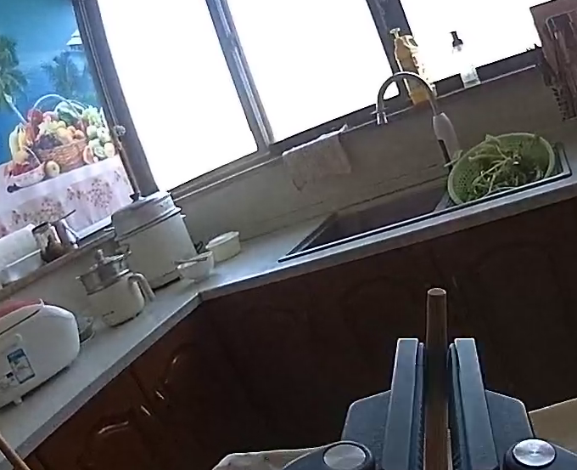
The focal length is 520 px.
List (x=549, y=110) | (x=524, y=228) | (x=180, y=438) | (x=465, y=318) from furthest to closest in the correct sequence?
(x=549, y=110)
(x=180, y=438)
(x=465, y=318)
(x=524, y=228)

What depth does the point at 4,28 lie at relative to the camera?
6.057 ft

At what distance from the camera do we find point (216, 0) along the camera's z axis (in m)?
2.024

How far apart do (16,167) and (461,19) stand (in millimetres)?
1731

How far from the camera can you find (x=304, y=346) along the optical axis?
142.9 centimetres

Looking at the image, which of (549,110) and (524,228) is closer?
(524,228)

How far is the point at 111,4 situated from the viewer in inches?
89.13

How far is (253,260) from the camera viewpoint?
163.3 cm

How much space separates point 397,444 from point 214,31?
220.3 centimetres

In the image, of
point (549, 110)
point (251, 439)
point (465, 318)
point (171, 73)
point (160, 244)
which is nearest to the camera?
point (465, 318)

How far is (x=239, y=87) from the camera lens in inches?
82.32

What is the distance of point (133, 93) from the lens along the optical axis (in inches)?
92.36

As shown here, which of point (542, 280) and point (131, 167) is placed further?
point (131, 167)

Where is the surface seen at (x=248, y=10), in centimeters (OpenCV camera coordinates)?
(-20.2, -89.9, 200.4)

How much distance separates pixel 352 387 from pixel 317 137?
967 mm

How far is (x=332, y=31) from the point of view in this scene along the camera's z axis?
187.6cm

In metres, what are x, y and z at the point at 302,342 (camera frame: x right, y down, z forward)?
(0.032, 0.296, 1.429)

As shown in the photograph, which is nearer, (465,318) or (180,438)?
(465,318)

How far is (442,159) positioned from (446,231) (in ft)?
1.720

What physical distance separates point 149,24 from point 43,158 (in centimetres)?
76.7

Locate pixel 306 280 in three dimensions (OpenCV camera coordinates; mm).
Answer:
(46, 118, 1354)

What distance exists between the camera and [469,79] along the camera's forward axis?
156.6 cm

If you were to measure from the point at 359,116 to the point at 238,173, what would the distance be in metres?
0.515
